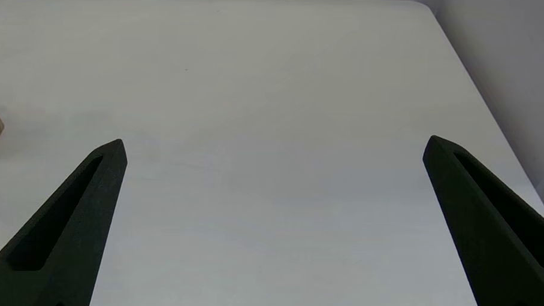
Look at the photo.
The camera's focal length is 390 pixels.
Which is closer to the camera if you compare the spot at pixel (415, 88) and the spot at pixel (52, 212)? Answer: the spot at pixel (52, 212)
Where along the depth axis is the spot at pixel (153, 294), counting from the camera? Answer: about 29.3 centimetres
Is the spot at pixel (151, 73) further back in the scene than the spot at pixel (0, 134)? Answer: yes
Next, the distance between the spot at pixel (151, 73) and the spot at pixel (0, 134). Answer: about 19.6 centimetres
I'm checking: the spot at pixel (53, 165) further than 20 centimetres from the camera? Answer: yes
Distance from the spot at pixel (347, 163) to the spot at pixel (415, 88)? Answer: about 17.8 centimetres
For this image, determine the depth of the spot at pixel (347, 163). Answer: about 41.4 centimetres
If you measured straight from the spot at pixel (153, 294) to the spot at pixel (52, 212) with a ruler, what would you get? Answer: about 23.5 centimetres
